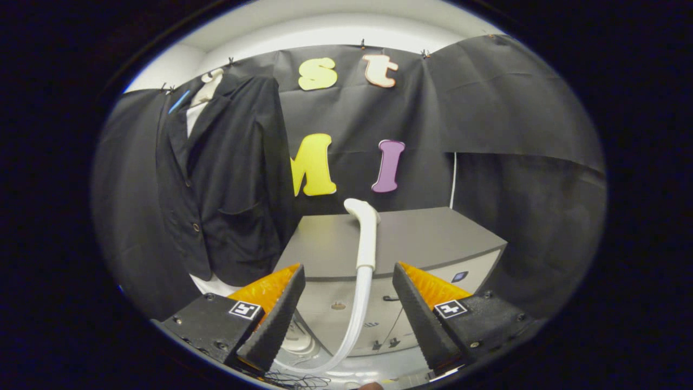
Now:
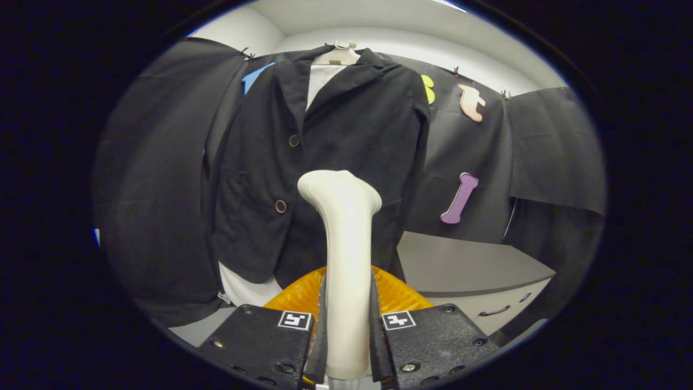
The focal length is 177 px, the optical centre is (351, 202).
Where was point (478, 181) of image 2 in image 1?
[405, 144]
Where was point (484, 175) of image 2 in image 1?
[410, 137]
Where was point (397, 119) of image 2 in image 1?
[241, 138]
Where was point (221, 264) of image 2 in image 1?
[190, 275]
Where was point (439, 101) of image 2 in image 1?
[343, 79]
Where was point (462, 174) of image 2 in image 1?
[381, 142]
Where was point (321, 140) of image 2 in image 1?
[200, 176]
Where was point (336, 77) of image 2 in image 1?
[197, 120]
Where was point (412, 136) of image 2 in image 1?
[255, 148]
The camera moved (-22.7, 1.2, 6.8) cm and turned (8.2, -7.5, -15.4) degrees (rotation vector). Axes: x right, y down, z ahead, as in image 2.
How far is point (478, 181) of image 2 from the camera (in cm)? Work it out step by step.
Match in image 1: (405, 144)
Lens distortion: too large to triangulate
Depth by eye ≈ 74.8 cm
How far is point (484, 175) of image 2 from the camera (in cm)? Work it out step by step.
Match in image 1: (410, 137)
Lens distortion: too large to triangulate
Depth by eye ≈ 73.6 cm
